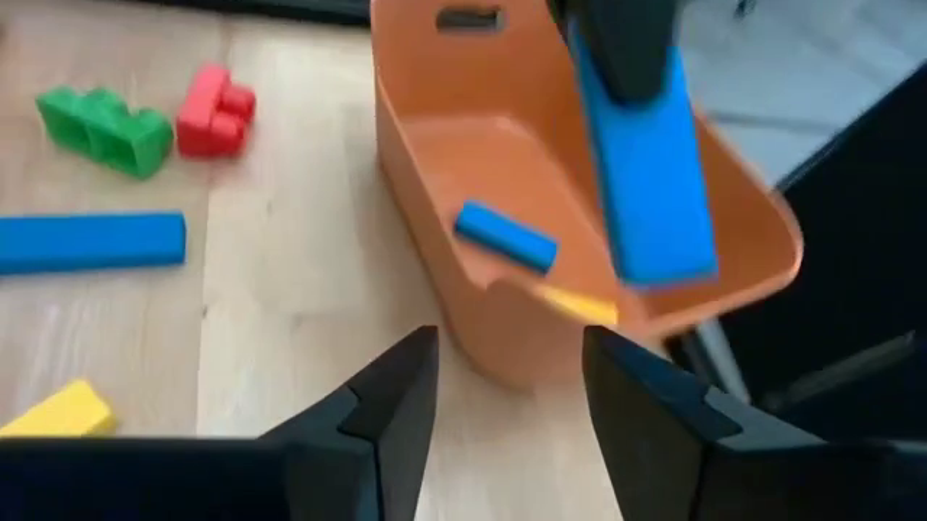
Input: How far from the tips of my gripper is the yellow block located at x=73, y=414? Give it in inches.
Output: 8.6 inches
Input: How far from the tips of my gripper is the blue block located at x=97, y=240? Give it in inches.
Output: 10.3 inches
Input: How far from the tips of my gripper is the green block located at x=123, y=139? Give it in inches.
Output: 11.5 inches
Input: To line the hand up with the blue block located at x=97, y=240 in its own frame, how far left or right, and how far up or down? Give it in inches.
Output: left: 8.5 inches; down: 0.9 inches
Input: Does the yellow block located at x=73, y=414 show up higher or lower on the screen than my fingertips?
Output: lower
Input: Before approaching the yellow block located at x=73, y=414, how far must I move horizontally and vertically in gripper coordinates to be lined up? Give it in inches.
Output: left: 7.4 inches; down: 3.2 inches
